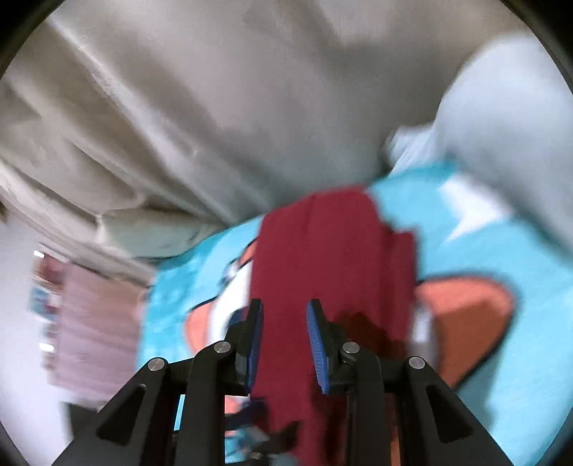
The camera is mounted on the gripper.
what is distance between pixel column 454, row 128 and pixel column 361, row 136
A: 13.4 cm
B: 22.9 cm
C: 39.0 cm
A
Depth-wise, pixel column 422, row 165 or pixel column 129, row 272: which comes first?
A: pixel column 422, row 165
B: pixel column 129, row 272
A
Tell me whether pixel column 418, row 166 is closer to the camera than pixel column 454, row 128.
A: No
B: Yes
A
Depth ordering question: pixel column 361, row 136 in front of pixel column 148, row 368 relative to the camera?
A: No
B: Yes
A
